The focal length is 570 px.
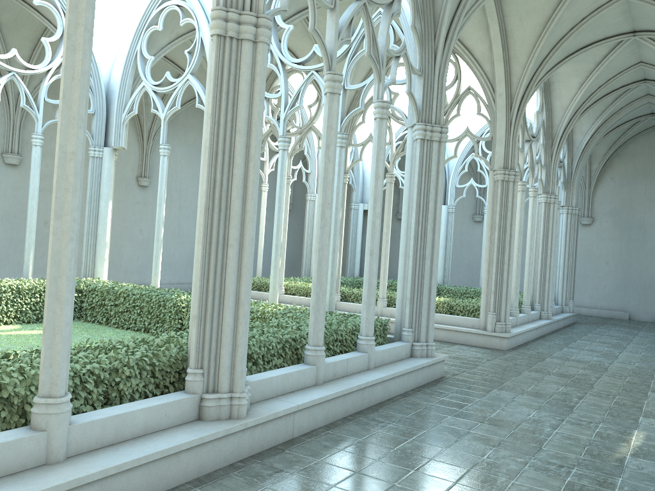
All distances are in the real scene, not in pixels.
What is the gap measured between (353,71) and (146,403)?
11645mm

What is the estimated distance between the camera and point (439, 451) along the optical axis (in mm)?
5727

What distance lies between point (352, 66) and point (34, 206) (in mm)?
7597

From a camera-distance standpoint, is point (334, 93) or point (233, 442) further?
point (334, 93)

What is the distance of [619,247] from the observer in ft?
75.8

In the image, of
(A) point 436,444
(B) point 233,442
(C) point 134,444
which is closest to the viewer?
(C) point 134,444

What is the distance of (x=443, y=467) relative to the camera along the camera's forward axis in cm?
528

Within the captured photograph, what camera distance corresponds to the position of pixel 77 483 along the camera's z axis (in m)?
3.69

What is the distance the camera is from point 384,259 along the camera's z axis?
14.7 meters

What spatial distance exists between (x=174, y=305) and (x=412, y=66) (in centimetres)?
608

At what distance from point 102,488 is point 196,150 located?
19.2 metres

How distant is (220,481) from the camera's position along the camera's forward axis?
4.64m

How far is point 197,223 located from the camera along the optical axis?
17.8 feet

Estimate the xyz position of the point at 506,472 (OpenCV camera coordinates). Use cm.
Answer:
(166, 211, 526)

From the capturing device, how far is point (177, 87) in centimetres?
1237

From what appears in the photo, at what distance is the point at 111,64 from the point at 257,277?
25.2 feet

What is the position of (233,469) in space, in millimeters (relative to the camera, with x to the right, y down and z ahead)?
(-810, 1937, 4901)

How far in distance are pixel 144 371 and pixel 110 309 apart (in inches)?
286

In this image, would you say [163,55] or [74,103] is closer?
[74,103]

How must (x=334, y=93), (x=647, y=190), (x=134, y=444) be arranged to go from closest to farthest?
(x=134, y=444) → (x=334, y=93) → (x=647, y=190)

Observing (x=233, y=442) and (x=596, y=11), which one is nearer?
(x=233, y=442)

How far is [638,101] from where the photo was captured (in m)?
18.8

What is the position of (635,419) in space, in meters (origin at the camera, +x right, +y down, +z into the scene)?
(4.06, 2.29, 7.48)
